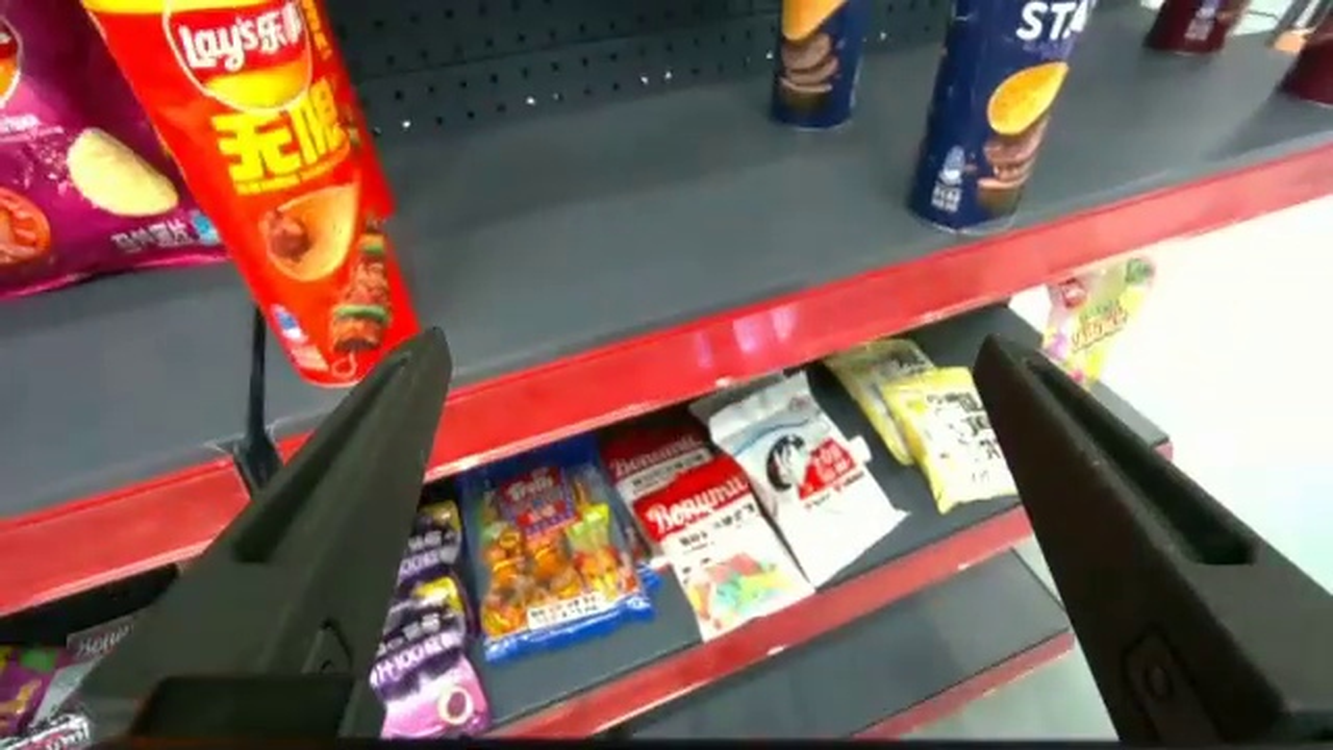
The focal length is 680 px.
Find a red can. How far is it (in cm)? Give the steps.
Location: (282, 178)
Opposite edges: (199, 202), (359, 109)
Size in pixels = sqrt((359 - 199)^2 + (202 - 109)^2) = 185 px
Real size: about 7.4 cm
Distance from the camera = focal length * real size / size in pixels = 680 * 7.4 / 185 = 27.2 cm
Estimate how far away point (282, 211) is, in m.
0.267
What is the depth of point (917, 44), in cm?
65.3
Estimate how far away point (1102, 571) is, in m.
0.091
